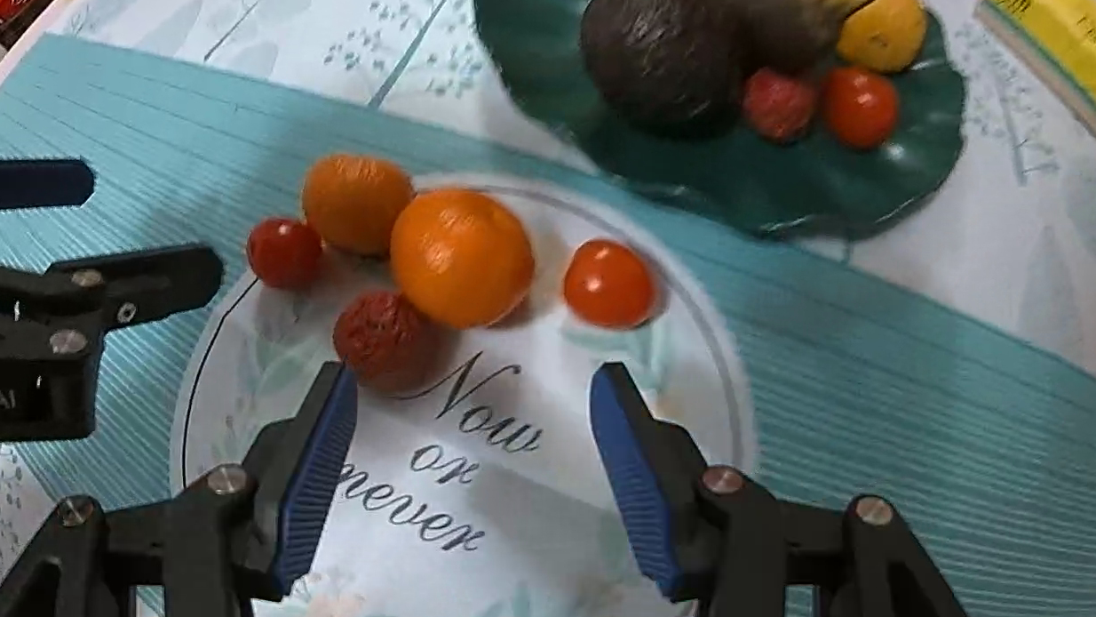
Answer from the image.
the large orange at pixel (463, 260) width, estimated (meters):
0.042
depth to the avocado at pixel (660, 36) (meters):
0.164
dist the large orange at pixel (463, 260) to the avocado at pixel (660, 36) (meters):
0.098
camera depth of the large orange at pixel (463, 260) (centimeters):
15.3
